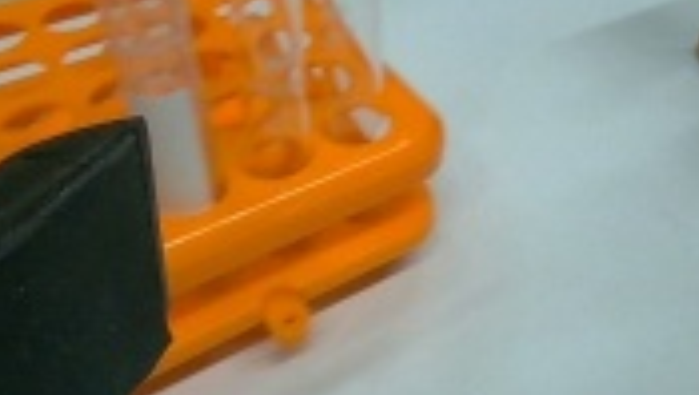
**Question:** Find the distance between the spot at pixel [349, 169] and the spot at pixel [137, 21]. Answer in cm.
**Answer:** about 6.7 cm

**Question:** How far off is the spot at pixel [461, 361] from whoever took this picture (cm)?
**Answer:** about 23.2 cm

**Question:** Give me the depth of the spot at pixel [349, 169]. Answer in cm.
**Answer:** about 21.8 cm

**Question:** Quick one: depth of the spot at pixel [137, 21] (cm)?
**Answer:** about 17.1 cm

**Question:** Estimate the distance between the camera and the spot at pixel [121, 41]. Answer in cm.
**Answer:** about 17.4 cm

**Question:** How much depth separates the spot at pixel [173, 229] from the spot at pixel [25, 81] (cm)?
**Answer:** about 4.5 cm

**Question:** Along the viewing direction, how far away is the spot at pixel [697, 5] (cm)?
**Answer:** about 34.6 cm

**Question:** What's the straight distance from the spot at pixel [121, 41] over to the spot at pixel [25, 81] (cm)?
**Answer:** about 8.8 cm

